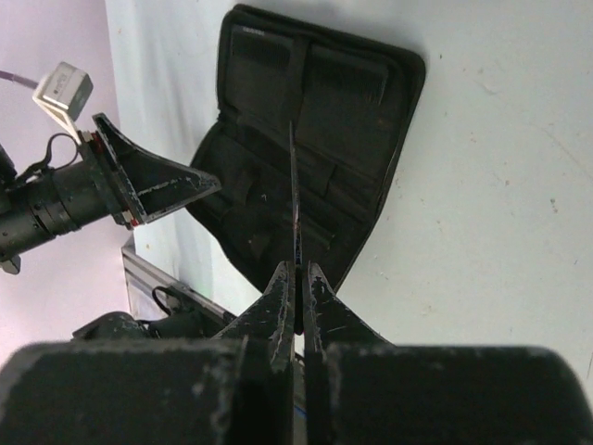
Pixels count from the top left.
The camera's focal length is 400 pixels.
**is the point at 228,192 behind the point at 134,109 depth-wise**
No

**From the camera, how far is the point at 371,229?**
The camera is 0.296 m from the point at 371,229.

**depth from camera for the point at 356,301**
That's 0.329 m.

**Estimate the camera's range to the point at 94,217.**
Looks like 0.369 m.

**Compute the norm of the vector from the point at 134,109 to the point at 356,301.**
Looks like 0.468 m.

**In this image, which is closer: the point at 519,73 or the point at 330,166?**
The point at 519,73 is in front.

